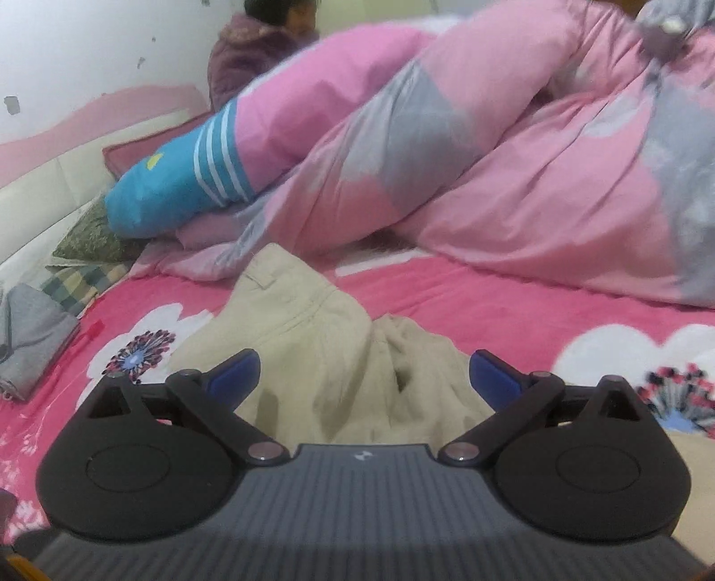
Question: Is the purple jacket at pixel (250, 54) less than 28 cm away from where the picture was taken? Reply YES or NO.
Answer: NO

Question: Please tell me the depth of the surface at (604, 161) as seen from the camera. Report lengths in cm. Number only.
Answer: 27.3

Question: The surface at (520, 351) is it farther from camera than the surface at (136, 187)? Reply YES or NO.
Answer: NO

